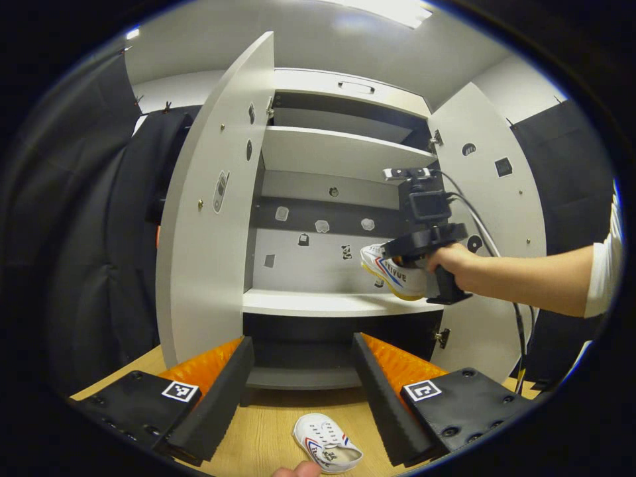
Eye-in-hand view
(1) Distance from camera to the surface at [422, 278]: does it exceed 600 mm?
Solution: No
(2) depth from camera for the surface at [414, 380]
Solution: Approximately 75 mm
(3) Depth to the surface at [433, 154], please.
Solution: Approximately 455 mm
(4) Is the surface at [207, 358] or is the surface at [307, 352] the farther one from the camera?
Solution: The surface at [307, 352]
